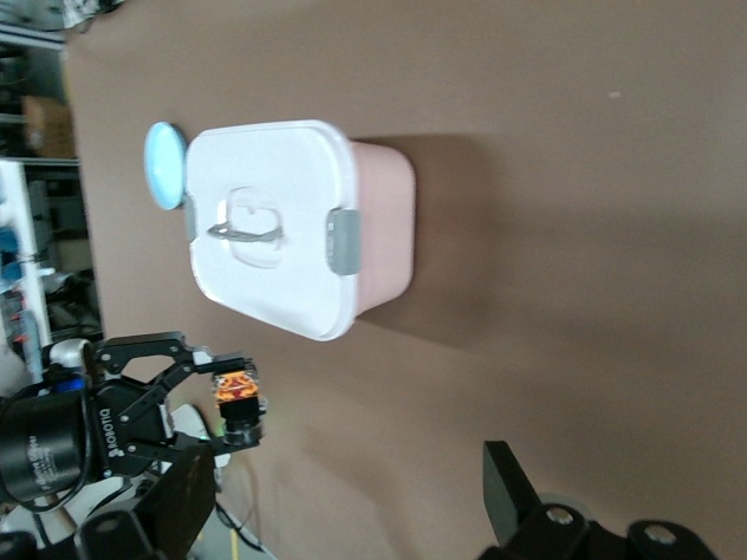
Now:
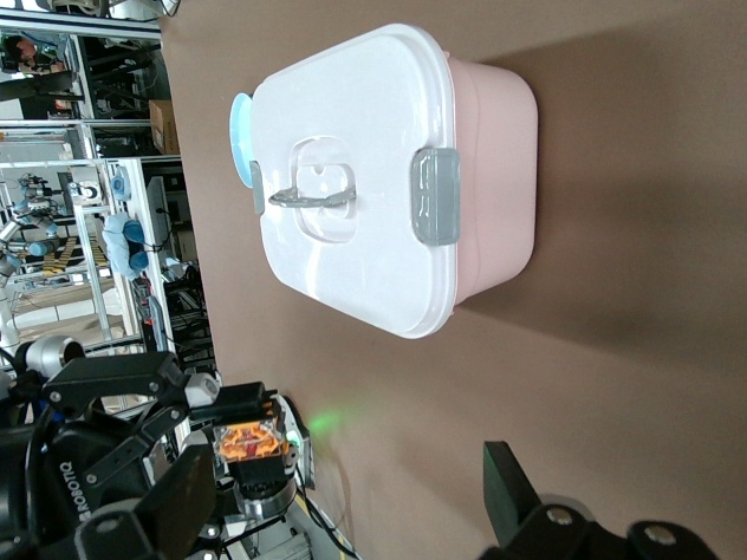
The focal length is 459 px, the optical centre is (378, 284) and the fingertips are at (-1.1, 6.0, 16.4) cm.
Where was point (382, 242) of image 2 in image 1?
[303, 270]
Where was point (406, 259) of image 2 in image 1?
[321, 283]
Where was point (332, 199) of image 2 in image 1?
[265, 236]
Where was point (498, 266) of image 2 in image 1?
[386, 288]
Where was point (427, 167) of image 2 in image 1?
[338, 221]
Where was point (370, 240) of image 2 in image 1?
[293, 268]
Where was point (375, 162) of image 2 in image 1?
[299, 212]
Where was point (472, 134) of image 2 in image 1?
[369, 199]
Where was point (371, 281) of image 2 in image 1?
[293, 298]
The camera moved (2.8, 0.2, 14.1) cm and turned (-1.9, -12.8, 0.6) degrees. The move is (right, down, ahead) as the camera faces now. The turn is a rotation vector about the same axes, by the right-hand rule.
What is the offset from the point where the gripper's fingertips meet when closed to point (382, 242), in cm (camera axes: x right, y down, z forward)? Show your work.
Same point in image 1: (303, 270)
Lens distortion: small
With the camera's turn undone = (303, 270) rotated by (1.9, 12.8, -0.6) degrees = (406, 255)
Parallax in x = 406 − 382 = 24 px
Pixels from centre = 406 − 378 = 28 px
Depth = (focal length × move right − pixels from centre × move ahead) ÷ parallax = (459 × 2.8 − 28 × 14.1) ÷ 24 = (1285.2 − 394.8) ÷ 24 = 890.4 ÷ 24 = 37.1 cm
Right of the camera = (x − centre x) × depth ÷ focal length = (382 − 378) × 37.1 ÷ 459 = 0.3 cm
Down from the camera = (y − centre y) × depth ÷ focal length = (242 − 284) × 37.1 ÷ 459 = -3.4 cm
From the fingertips = (right, down, depth) − fingertips = (0.3, -3.4, 37.1) − (-1.1, 6.0, 16.4) = (1.4, -9.4, 20.7) cm
Would closing now pinch that exact spot? no
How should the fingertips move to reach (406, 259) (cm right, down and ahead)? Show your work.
Same point in image 1: (321, 283)
Lens distortion: small
With the camera's turn undone = (321, 283) rotated by (1.9, 12.8, -0.6) degrees = (424, 268)
Parallax in x = 424 − 406 = 18 px
Pixels from centre = 424 − 378 = 46 px
Depth = (focal length × move right − pixels from centre × move ahead) ÷ parallax = (459 × 2.8 − 46 × 14.1) ÷ 18 = (1285.2 − 648.6) ÷ 18 = 636.6 ÷ 18 = 35.4 cm
Right of the camera = (x − centre x) × depth ÷ focal length = (406 − 378) × 35.4 ÷ 459 = 2.2 cm
Down from the camera = (y − centre y) × depth ÷ focal length = (259 − 284) × 35.4 ÷ 459 = -1.9 cm
From the fingertips = (right, down, depth) − fingertips = (2.2, -1.9, 35.4) − (-1.1, 6.0, 16.4) = (3.3, -7.9, 19.0) cm
Would closing now pinch that exact spot? no
